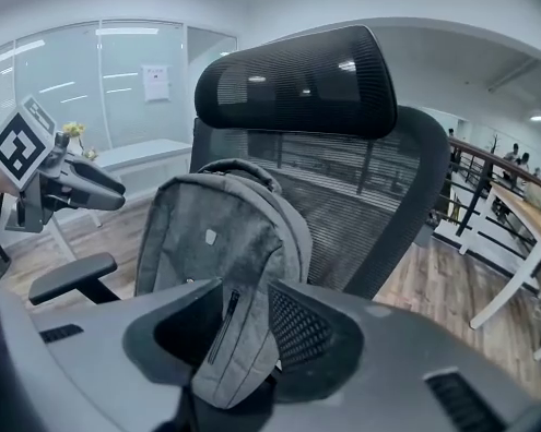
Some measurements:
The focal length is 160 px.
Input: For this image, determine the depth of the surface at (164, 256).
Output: about 273 mm
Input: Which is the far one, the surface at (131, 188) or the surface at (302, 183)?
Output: the surface at (131, 188)
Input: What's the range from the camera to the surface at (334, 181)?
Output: about 236 mm
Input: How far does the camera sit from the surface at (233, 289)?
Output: about 237 mm
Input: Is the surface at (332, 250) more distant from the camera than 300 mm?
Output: no
